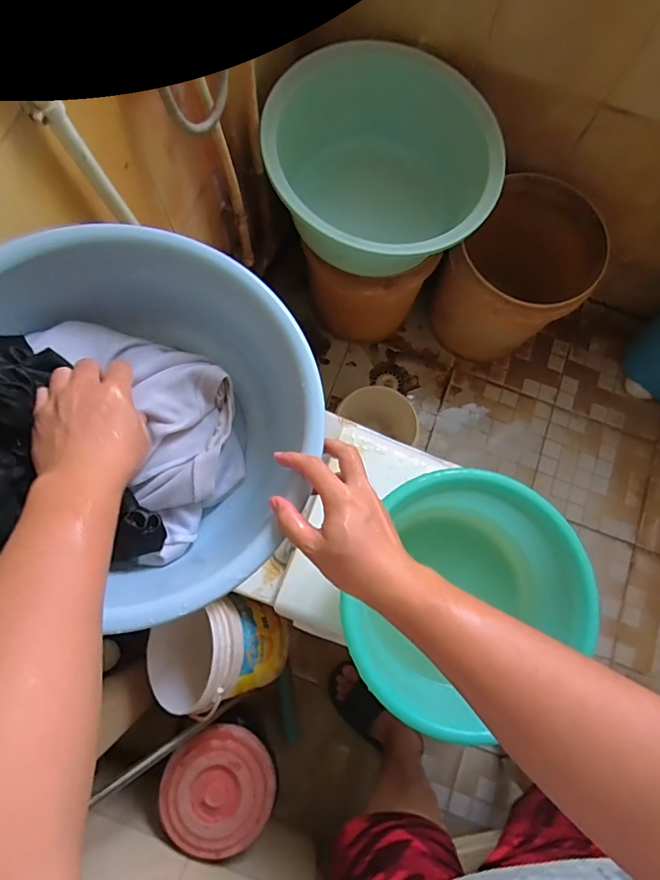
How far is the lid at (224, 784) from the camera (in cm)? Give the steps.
Endpoints: (217, 723), (217, 861)
Real size ≈ 25.6 cm
Size in the image = 861 - 723 = 138 px
Focal length ≈ 460 px
Distance = focal length · real size / size in the image = 460 · 25.6 / 138 = 85.3 cm
